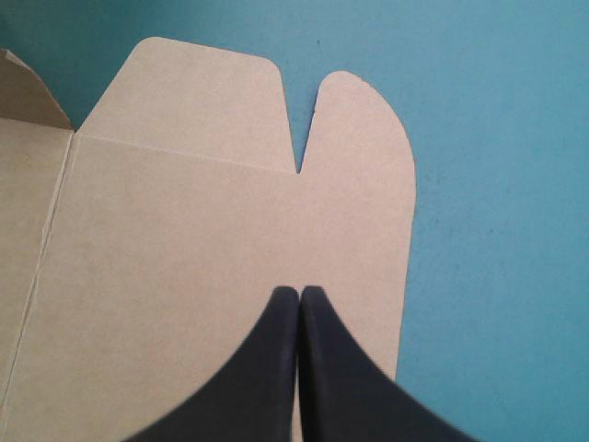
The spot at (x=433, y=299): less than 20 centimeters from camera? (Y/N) N
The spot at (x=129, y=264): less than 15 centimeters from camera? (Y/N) N
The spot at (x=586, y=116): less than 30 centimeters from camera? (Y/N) N
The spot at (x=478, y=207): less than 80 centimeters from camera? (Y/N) Y
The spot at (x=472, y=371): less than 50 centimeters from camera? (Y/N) Y
